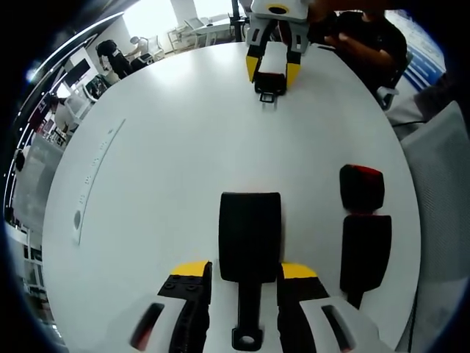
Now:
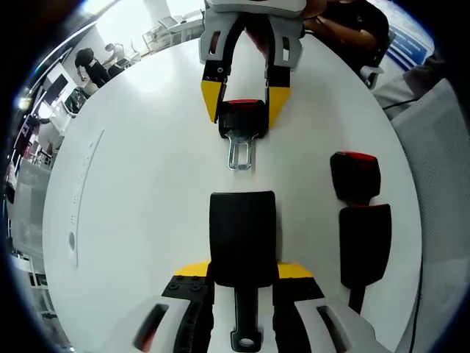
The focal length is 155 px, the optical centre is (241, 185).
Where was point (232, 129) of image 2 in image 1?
moved
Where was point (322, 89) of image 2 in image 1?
[337, 104]
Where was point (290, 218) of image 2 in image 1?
[297, 219]
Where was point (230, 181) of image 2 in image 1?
[244, 179]
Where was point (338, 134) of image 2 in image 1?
[348, 148]
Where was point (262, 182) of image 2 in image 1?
[274, 183]
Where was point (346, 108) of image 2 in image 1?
[358, 124]
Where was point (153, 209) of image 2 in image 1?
[165, 197]
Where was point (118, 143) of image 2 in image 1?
[137, 132]
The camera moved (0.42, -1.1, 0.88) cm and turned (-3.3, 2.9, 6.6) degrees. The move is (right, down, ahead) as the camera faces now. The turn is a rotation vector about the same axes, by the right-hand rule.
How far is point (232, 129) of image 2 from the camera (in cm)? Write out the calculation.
Match in image 1: it moved, so can't triangulate
Estimated depth ≈ 15.2 cm
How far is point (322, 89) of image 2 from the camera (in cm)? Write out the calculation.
Match in image 1: (337, 104)
Lens distortion: too large to triangulate
Estimated depth ≈ 18.2 cm
